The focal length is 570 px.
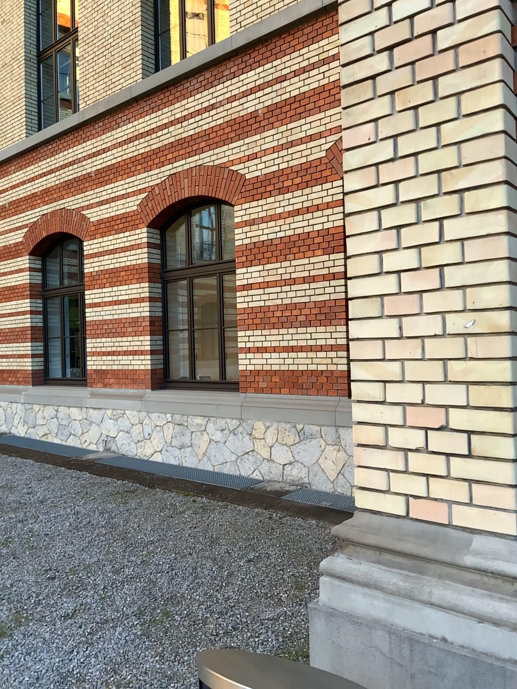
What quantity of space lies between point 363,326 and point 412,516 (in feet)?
2.02

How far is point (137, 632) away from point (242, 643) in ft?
2.11

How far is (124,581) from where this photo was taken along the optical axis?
391cm

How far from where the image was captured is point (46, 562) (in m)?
4.25

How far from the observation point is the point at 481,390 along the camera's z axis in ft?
5.33

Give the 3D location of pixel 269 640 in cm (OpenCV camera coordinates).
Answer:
(6, 165, 310)

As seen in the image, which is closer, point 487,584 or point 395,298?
point 487,584

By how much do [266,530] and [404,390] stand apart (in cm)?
337

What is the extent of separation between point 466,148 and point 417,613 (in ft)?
4.41

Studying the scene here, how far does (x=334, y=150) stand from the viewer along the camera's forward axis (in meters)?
2.43

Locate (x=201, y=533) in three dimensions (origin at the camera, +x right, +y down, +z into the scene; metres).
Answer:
(-0.46, 1.63, 4.76)

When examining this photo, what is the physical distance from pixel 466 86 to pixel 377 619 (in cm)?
158

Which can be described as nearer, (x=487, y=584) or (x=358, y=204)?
(x=487, y=584)

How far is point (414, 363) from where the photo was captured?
1.76 m

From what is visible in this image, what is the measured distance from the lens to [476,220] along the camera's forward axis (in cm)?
163

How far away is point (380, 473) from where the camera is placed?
184 centimetres

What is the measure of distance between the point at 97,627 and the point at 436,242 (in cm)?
295

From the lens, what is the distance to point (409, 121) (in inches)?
68.9

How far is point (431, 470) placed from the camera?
1.72 metres

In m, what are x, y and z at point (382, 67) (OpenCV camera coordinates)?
(0.40, -0.85, 1.81)
